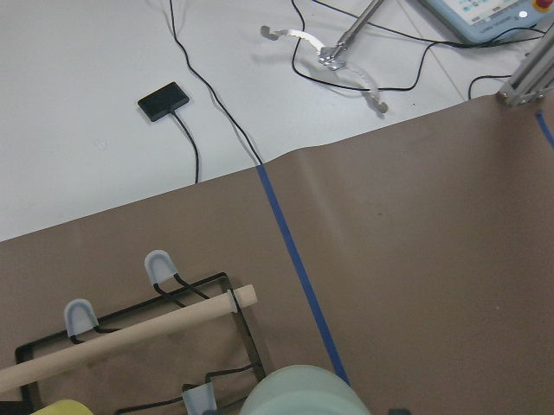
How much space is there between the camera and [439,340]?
0.477 metres

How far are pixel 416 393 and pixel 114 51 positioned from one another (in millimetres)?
734

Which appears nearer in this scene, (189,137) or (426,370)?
(426,370)

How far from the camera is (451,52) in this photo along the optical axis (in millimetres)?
807

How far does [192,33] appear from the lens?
30.43 inches

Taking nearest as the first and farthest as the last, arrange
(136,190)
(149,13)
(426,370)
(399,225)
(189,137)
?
1. (426,370)
2. (399,225)
3. (136,190)
4. (189,137)
5. (149,13)

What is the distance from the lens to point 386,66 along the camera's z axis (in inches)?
30.72

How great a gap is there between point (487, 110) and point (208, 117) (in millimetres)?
452

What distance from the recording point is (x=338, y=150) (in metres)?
0.569

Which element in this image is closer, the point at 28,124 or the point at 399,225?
the point at 399,225

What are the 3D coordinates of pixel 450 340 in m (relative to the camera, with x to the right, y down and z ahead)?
(0.207, 0.156, 0.478)

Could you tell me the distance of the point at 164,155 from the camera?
2.168 feet

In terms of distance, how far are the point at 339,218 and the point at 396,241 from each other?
0.257 feet

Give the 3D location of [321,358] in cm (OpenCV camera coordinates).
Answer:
(5.1, 17.0, 45.7)

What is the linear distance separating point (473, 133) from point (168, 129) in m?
0.485

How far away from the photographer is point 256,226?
20.21 inches

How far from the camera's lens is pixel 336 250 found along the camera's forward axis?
0.510 m

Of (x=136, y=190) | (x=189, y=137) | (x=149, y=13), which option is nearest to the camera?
(x=136, y=190)

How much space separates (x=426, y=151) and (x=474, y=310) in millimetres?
227

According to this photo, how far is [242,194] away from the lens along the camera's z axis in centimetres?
52.9

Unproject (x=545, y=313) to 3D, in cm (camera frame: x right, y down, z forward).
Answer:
(33.7, 13.1, 50.2)

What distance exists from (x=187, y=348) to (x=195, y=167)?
0.309 metres
